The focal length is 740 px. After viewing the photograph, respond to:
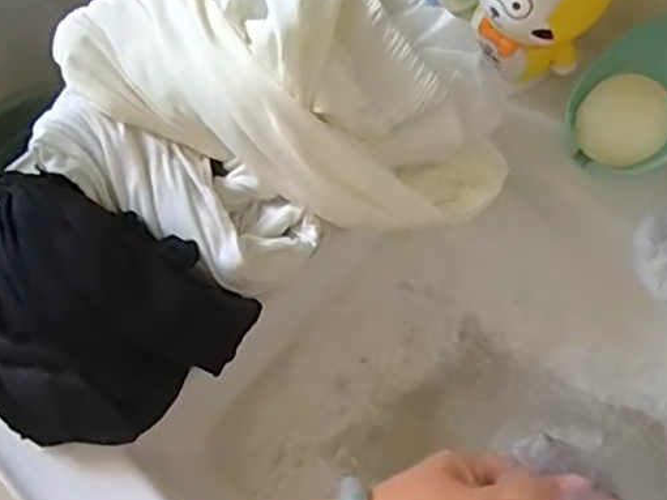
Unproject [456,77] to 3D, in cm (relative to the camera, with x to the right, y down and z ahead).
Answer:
(7.1, -10.0, 42.2)

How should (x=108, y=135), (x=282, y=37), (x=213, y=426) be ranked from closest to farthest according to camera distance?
(x=282, y=37) < (x=108, y=135) < (x=213, y=426)

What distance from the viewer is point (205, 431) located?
501mm

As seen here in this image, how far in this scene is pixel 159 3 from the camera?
0.448 m

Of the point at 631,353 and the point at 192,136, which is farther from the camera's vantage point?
the point at 631,353

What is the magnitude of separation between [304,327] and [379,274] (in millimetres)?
64

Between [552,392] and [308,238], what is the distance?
8.19 inches

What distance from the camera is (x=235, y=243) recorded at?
17.12 inches

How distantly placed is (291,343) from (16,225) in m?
0.196

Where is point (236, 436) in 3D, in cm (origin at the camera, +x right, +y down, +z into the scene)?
(-6.4, 12.4, 49.9)

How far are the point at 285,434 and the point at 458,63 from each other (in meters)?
0.267

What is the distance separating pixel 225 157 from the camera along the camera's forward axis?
468mm

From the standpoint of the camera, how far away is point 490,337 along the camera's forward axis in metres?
0.509

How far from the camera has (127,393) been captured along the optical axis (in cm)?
42.7

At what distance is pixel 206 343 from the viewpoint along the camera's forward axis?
0.440m

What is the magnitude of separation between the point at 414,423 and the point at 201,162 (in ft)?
0.747

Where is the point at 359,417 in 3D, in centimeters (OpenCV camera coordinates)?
(1.8, 11.4, 50.8)

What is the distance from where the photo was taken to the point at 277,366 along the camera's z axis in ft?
1.687

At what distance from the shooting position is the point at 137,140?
1.466 ft

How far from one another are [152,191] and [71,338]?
97mm

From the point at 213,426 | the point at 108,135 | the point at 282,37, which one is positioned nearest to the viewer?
the point at 282,37

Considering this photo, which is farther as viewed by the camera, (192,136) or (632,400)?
(632,400)

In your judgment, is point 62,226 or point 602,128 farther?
point 602,128
